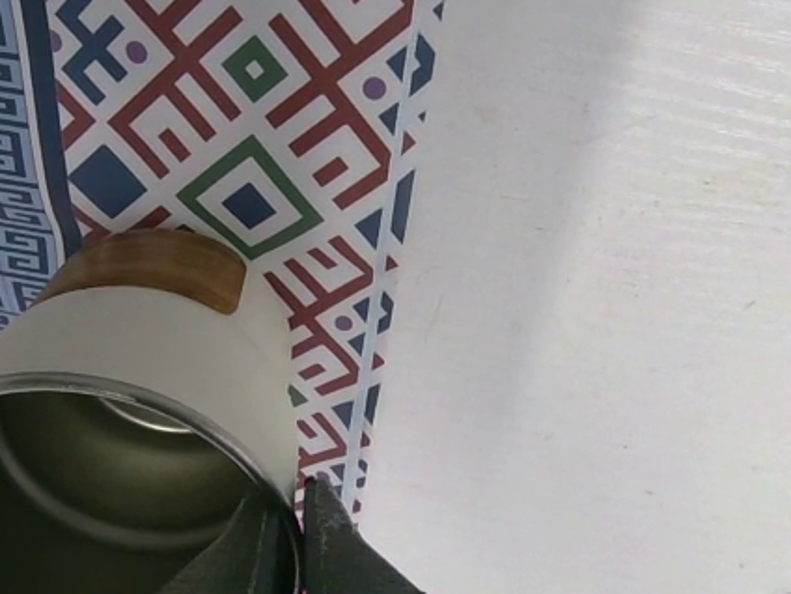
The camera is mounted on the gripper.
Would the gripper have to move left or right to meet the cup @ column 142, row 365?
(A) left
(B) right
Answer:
A
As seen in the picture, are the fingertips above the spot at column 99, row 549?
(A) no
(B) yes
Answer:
B
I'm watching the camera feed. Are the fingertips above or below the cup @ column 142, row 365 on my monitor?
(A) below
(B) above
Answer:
A
